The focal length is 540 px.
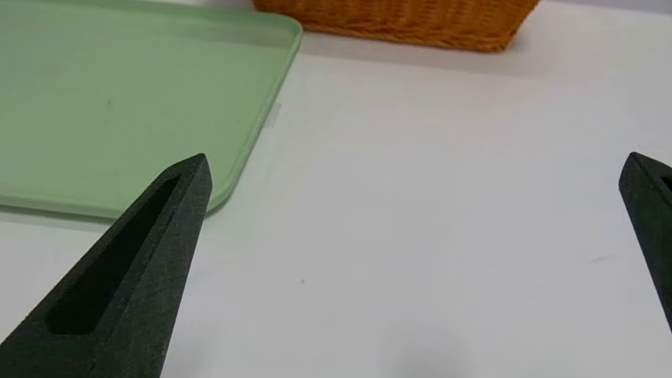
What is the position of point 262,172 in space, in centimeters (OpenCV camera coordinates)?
(-4.2, -0.9, 31.7)

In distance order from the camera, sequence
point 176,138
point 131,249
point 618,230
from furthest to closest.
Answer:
point 176,138 > point 618,230 > point 131,249

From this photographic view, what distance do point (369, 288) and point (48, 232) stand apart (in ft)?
0.525

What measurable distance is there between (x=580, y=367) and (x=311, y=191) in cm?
16.3

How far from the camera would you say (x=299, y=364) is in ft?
0.719

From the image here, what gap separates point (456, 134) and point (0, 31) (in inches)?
14.38

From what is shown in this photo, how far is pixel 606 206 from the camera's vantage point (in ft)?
1.005

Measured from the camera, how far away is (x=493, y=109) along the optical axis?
38.6 centimetres

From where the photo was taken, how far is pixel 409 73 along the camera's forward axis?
42.3 centimetres

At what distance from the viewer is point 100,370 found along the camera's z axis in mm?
71

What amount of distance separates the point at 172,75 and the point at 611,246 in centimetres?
31.1

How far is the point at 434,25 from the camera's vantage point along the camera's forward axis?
1.478 ft

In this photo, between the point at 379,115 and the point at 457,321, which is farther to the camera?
the point at 379,115

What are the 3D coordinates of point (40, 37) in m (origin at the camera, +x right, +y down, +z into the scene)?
(-0.231, -0.118, 0.434)

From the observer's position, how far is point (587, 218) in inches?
11.71

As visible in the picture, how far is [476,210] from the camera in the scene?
29.8cm

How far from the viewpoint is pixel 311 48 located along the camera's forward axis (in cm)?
44.8

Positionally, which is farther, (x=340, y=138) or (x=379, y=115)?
(x=379, y=115)

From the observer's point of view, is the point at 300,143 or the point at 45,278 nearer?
the point at 45,278

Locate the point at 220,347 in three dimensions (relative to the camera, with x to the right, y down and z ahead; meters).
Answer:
(-0.047, 0.066, 0.224)

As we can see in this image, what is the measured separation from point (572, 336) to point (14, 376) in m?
0.225

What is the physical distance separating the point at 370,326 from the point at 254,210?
94mm

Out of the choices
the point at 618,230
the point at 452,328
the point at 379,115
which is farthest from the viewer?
the point at 379,115
